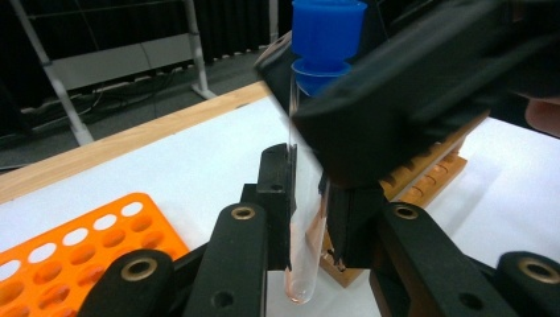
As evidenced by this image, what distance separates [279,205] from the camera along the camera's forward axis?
0.250ft

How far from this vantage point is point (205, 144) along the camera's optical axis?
409 mm

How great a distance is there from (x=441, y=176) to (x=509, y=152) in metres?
0.146

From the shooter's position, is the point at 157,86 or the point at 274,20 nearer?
the point at 157,86

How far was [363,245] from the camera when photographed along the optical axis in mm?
76

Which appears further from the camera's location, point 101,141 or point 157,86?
point 157,86

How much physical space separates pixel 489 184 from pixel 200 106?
469 mm

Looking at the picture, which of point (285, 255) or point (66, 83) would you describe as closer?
point (285, 255)

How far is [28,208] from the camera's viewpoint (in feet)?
1.027

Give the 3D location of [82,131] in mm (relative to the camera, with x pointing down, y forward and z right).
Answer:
(-146, 1501, -1042)

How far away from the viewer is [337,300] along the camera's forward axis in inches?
9.28

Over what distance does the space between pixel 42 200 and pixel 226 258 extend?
14.66 inches

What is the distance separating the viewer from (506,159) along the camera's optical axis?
0.384m

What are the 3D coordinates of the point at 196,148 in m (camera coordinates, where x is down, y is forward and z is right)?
(-0.015, 0.402, -0.118)

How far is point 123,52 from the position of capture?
4.963 ft

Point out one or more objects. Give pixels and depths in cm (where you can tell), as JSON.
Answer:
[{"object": "blue cap", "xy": [326, 40], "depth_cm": 6.0}, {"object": "clear test tube", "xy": [305, 238]}]

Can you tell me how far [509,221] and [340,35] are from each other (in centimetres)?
34.6

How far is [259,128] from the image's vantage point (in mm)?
443
